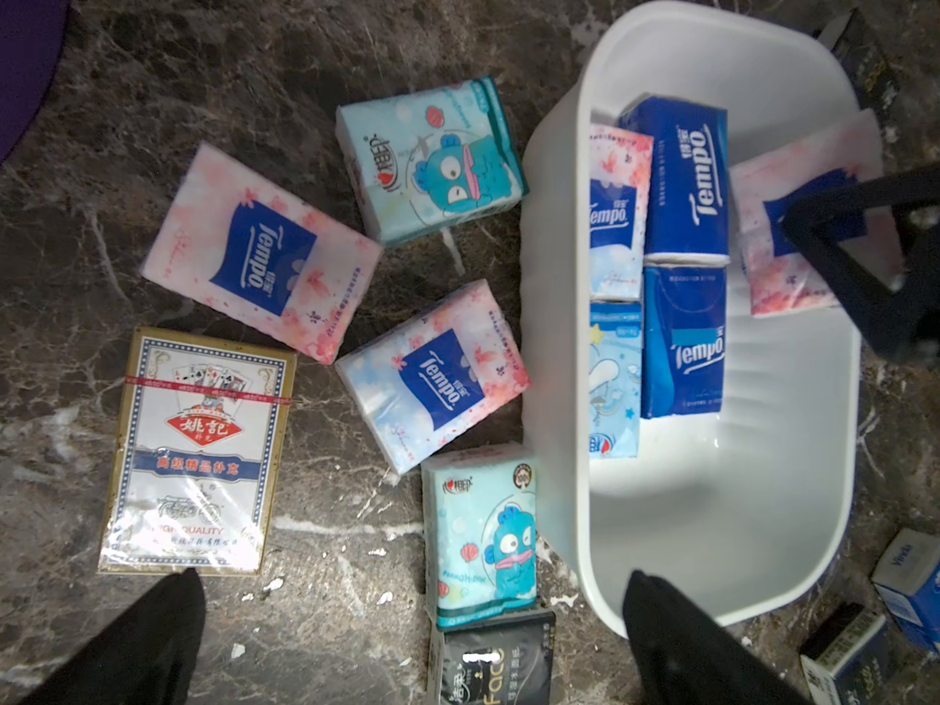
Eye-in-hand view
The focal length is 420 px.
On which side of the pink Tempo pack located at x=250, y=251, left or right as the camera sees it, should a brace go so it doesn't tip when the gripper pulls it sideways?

right

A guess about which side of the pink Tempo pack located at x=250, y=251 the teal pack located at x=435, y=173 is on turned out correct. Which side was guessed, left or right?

right

